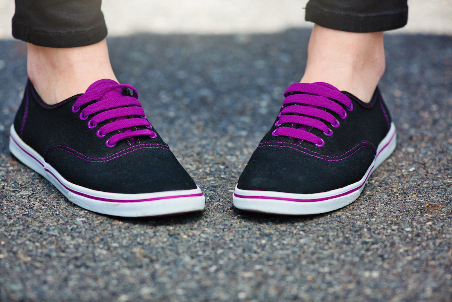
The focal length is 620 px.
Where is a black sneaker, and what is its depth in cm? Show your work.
Position in the image: (103, 152)
Endpoints: (19, 109), (203, 205)
Size in the image = sqrt((203 - 19)**2 + (205 - 109)**2) = 208 px
True size ~ 22.7 cm
Depth = focal length * true size / size in the image = 620 * 22.7 / 208 = 67.7 cm
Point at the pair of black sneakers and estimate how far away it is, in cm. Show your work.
Position in the image: (158, 185)
Endpoints: (9, 147), (389, 155)
Size in the image = sqrt((389 - 9)**2 + (155 - 147)**2) = 380 px
True size ~ 41.6 cm
Depth = focal length * true size / size in the image = 620 * 41.6 / 380 = 67.9 cm
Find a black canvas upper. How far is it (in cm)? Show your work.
Position in the image: (94, 152)
Endpoints: (15, 117), (196, 188)
Size in the image = sqrt((196 - 15)**2 + (188 - 117)**2) = 194 px
True size ~ 21.0 cm
Depth = focal length * true size / size in the image = 620 * 21.0 / 194 = 67.1 cm
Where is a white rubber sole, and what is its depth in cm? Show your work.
Position in the image: (110, 198)
Endpoints: (11, 152), (202, 209)
Size in the image = sqrt((202 - 11)**2 + (209 - 152)**2) = 199 px
True size ~ 20.7 cm
Depth = focal length * true size / size in the image = 620 * 20.7 / 199 = 64.5 cm
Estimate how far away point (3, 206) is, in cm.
67.6
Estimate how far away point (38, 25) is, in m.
0.698
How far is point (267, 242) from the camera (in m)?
0.623
